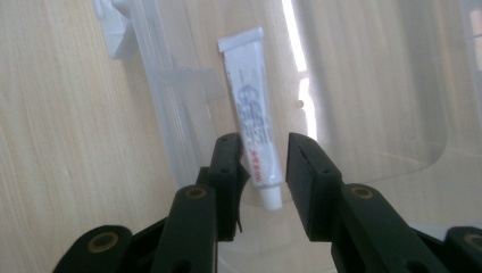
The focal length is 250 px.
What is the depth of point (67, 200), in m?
0.199
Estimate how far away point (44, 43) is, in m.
0.190
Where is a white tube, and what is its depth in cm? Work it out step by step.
Pixel: (240, 47)
Opposite edges: (240, 34), (264, 204)
Apparent size = sqrt((264 - 240)^2 + (204 - 34)^2) = 172 px
Actual size: about 12.5 cm
Depth = focal length * actual size / apparent size = 250 * 12.5 / 172 = 18.2 cm
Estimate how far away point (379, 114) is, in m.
0.191
